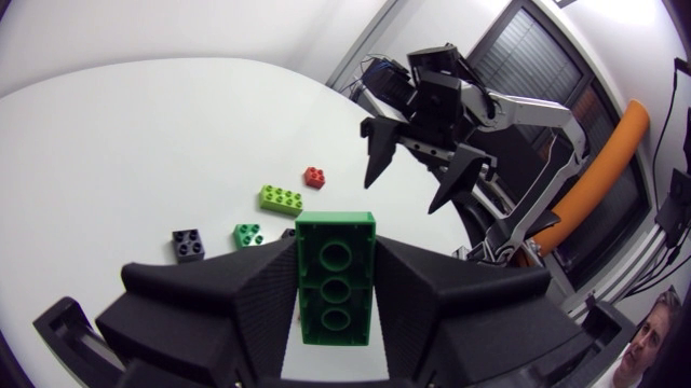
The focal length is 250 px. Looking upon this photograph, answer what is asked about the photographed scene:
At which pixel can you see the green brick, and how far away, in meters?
(336,274), 0.098 meters

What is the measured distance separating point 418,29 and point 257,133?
1860 millimetres

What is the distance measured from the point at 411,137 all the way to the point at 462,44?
2041 millimetres

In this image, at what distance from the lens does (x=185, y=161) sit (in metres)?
0.31

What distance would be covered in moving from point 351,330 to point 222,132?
404 mm

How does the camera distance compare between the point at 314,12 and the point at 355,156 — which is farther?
the point at 314,12

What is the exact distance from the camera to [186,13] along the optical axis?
42.7 cm

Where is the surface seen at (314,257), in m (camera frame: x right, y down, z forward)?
(-0.008, 0.035, 0.100)

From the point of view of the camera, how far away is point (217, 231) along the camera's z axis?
27.4 cm

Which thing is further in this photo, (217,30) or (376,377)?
(217,30)

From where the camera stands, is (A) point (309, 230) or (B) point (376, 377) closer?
(A) point (309, 230)

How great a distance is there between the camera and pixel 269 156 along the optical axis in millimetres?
440

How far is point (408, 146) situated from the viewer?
0.27 metres

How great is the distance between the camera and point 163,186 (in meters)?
0.26

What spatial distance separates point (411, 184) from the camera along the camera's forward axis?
73.6 cm

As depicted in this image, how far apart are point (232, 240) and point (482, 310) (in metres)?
0.29

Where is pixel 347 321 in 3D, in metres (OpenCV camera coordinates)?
(0.006, 0.069, 0.101)

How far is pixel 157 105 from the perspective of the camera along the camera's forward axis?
13.73 inches
